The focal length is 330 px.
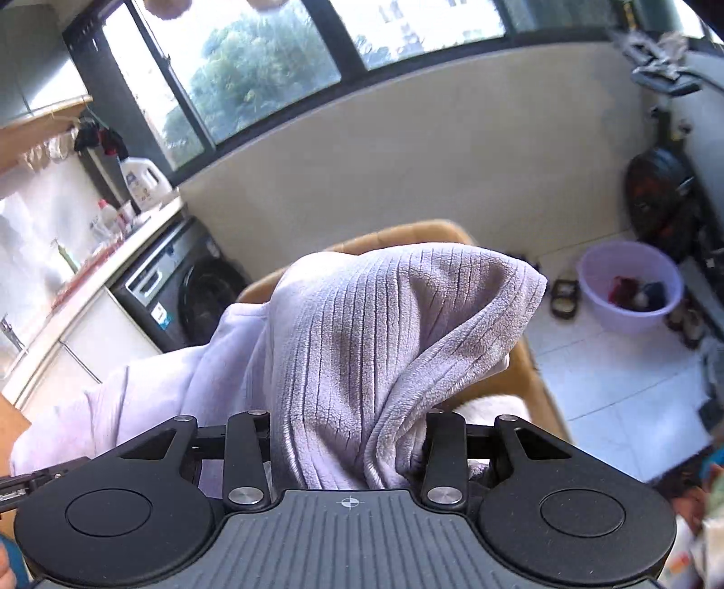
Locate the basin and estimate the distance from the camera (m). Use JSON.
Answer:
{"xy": [631, 281], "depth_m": 1.015}

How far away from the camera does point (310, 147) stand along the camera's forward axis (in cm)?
121.7

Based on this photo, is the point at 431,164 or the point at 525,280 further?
the point at 431,164

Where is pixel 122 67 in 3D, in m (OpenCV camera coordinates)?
(-1.086, -1.212, 1.036)

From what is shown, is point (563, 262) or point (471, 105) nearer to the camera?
point (471, 105)

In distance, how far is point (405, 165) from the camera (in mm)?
1231

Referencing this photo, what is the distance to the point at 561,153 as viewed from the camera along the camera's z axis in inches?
43.03

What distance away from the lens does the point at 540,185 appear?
1.203 m

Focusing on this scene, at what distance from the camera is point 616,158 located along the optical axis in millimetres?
1033

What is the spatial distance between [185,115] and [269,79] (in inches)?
17.12

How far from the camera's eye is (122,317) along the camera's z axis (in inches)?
37.18

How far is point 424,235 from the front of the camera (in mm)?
446

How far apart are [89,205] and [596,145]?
247.6cm

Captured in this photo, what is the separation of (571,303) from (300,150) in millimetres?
1230

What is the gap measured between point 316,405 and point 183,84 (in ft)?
5.502

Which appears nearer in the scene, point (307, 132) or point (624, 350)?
point (624, 350)

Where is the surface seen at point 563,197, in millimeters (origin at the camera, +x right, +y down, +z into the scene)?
(969, -527, 1216)

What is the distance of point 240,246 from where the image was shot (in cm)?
150.7
